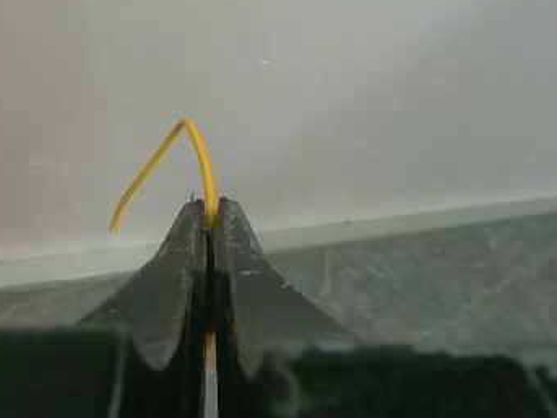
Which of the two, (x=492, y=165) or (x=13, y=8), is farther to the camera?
(x=492, y=165)

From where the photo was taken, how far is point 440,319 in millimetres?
614

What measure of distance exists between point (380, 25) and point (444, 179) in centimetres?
27.4

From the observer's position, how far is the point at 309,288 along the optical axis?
57.7cm

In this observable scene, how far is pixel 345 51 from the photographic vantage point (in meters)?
0.44

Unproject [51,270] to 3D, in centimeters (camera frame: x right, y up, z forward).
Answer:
(-17.6, -4.8, 48.8)

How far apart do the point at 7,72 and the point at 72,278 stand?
0.646 feet

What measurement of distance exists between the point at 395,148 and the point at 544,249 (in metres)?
0.26

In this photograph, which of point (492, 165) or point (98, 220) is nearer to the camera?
point (98, 220)

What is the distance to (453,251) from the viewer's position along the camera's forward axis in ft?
2.23

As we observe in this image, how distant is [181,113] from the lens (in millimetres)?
431

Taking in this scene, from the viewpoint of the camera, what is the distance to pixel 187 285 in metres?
0.10

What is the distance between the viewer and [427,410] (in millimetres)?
33

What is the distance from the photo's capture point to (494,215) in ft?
2.45

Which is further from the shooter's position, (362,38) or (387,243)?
(387,243)

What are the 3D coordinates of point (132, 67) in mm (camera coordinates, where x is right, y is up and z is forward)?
(-90, 87, 379)

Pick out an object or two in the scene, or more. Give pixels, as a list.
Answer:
- thin yellow-orange wire (181, 124)

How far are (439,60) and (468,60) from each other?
3.1cm
